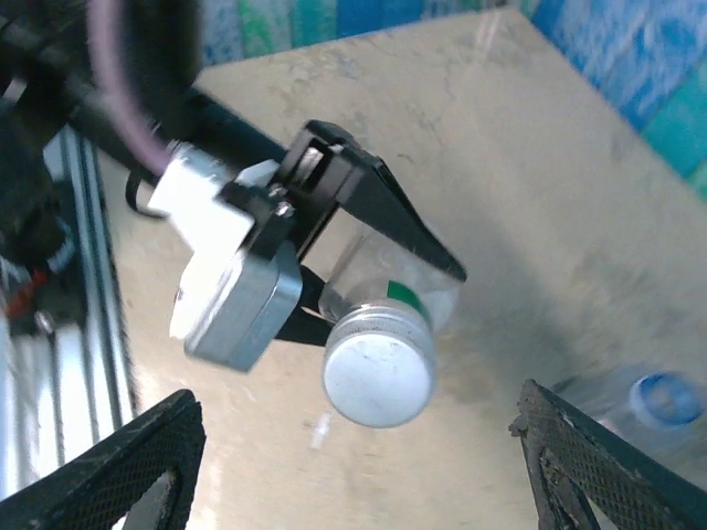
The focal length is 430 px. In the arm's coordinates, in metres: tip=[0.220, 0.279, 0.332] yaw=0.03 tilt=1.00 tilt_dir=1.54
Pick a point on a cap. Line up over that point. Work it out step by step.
Cap: pixel (379, 358)
Going straight down, the gripper lands at: (332, 482)
Gap right in the picture ~ 0.010 m
Gap up in the picture ~ 0.025 m
Picture right, in the arm's axes = (cos(yaw), sin(yaw)) = (cos(0.03), sin(0.03)) = (1.000, 0.030)
Picture up, in the arm's axes = (-sin(yaw), cos(yaw)) = (-0.030, 1.000)
Move = gap right * picture right + gap up * picture up = 0.010 * (1.000, 0.030) + 0.025 * (-0.030, 1.000) = (0.009, 0.025) m
Goal = tip + move = (0.220, 0.279) + (0.009, 0.025) = (0.229, 0.304) m
Distance to move = sqrt(0.009**2 + 0.025**2) = 0.027 m
Lined up before the move (within 0.02 m)? 0.027 >= 0.02, so no
